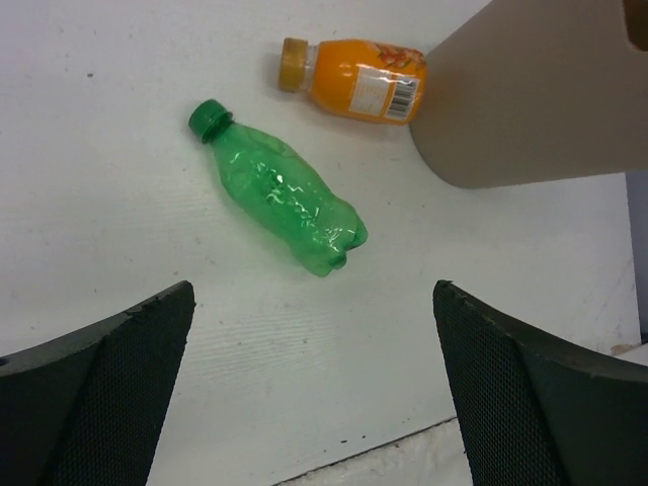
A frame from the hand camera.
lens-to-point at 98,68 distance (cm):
28
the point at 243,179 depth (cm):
29
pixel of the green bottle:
278,193
